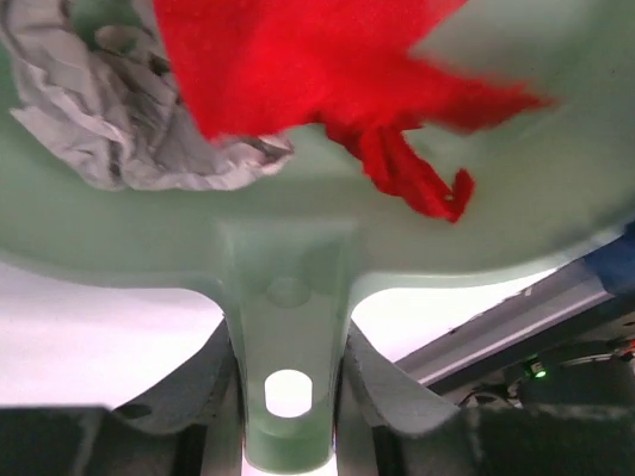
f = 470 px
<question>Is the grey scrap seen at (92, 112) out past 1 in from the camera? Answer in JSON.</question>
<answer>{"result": true}</answer>
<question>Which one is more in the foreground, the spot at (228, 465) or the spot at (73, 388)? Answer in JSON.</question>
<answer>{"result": "spot at (228, 465)"}</answer>
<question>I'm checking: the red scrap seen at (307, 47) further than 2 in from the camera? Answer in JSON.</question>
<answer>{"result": true}</answer>
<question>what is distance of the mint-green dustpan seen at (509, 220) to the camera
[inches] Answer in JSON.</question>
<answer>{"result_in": 3.8}</answer>
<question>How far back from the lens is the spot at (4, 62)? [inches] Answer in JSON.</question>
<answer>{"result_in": 3.5}</answer>
